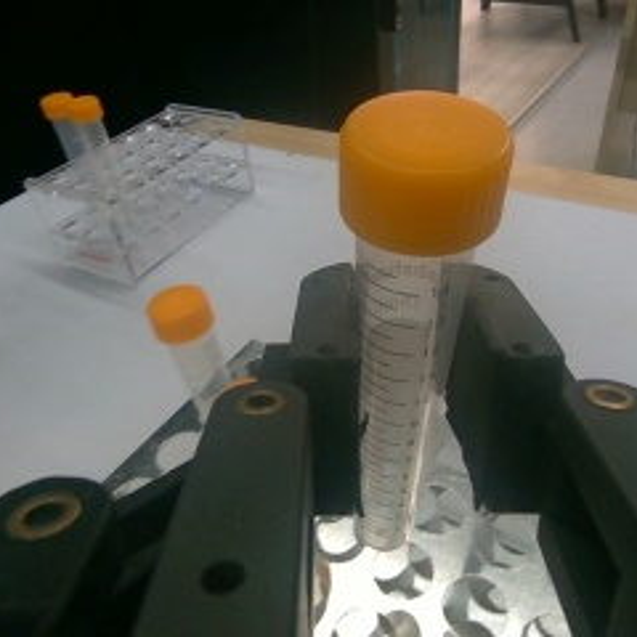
[request] To find the orange-capped tube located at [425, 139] in the image after spotting the orange cap located at [179, 311], should I look left or right?
[reply] right
[request] If the robot must leave behind whichever item appears nearer the top of the photo, which of the orange cap located at [179, 311] or the orange-capped tube does it take?
[reply] the orange cap
[request] As a shutter curtain closes across the frame starting from the left, which is hidden last, the orange-capped tube or the orange cap located at [179, 311]?
[reply] the orange-capped tube
[request] With +z pointing forward from the camera, does the orange-capped tube have the greater z coordinate compared with the orange cap located at [179, 311]?
[reply] no
[request] In a coordinate system for this image where y increases upward, would the orange cap located at [179, 311] get a lower y value than the orange-capped tube?
[reply] yes
